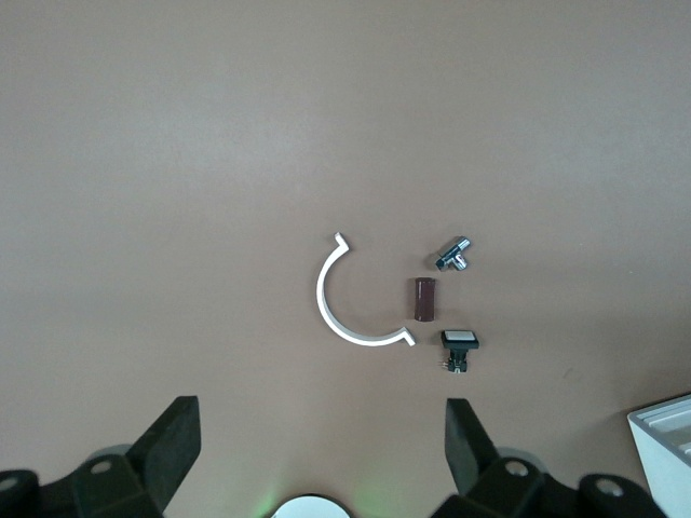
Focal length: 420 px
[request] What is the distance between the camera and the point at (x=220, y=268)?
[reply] ~64.4 cm
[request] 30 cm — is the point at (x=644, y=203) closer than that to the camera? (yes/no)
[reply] No
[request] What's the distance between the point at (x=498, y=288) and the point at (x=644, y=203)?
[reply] ~23.6 cm
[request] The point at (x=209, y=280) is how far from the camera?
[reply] ~64.8 cm
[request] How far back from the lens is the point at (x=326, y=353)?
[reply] ~65.8 cm
